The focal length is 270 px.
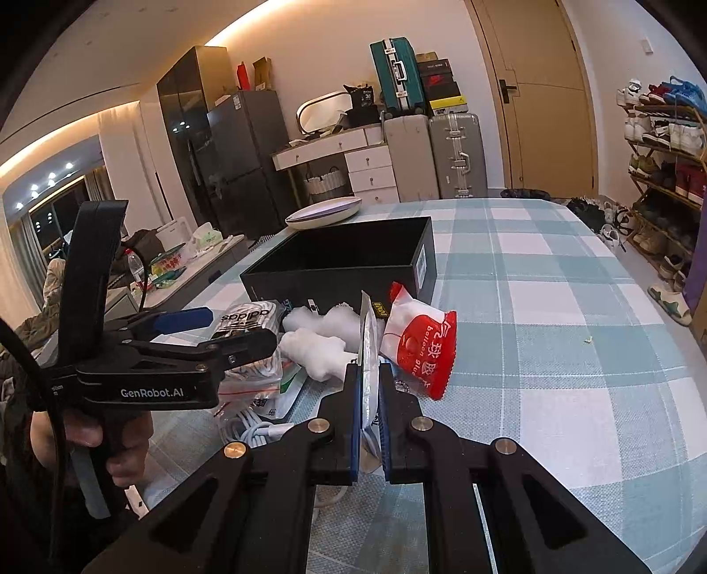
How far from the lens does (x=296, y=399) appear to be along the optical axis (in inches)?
8.70

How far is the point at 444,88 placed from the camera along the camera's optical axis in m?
1.543

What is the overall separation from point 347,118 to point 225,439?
2.390m

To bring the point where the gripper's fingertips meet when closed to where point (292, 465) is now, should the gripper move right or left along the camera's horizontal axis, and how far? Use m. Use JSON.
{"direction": "left", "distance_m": 0.019}

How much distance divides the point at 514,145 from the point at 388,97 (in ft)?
3.902

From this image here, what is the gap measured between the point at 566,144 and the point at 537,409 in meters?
2.688

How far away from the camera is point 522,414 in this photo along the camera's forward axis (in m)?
0.164

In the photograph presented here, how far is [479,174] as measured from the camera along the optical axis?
1768 millimetres

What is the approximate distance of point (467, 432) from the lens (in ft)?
0.544

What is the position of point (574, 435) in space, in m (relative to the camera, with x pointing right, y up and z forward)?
(0.147, -0.092, 0.133)

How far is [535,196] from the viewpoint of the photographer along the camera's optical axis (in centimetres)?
114.8

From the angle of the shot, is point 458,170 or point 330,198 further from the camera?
point 330,198

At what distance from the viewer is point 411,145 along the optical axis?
178.6 cm

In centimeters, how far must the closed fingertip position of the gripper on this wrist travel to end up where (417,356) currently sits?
6.6

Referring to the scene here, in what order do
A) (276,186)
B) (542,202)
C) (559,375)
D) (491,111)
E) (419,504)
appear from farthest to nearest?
(276,186) → (491,111) → (542,202) → (559,375) → (419,504)

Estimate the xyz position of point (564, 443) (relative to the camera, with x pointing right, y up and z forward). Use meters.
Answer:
(0.137, -0.096, 0.132)

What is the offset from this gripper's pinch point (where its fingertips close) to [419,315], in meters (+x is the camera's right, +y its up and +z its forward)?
(0.038, 0.029, 0.070)

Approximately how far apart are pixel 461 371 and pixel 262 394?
0.159 metres

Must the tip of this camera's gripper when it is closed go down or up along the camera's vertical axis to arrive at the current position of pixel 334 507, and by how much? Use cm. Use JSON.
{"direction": "down", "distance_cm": 9.4}

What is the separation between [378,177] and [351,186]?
10.17 inches

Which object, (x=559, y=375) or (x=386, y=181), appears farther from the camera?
(x=386, y=181)

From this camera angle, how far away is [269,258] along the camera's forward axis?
322 millimetres

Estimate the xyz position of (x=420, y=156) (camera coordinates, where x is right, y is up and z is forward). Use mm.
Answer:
(417, 1141, 1819)

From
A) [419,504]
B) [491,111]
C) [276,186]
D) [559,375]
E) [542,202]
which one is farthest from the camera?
[276,186]

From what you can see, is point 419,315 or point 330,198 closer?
point 419,315

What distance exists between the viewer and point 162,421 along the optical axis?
21.4 centimetres

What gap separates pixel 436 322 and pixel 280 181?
106.61 inches
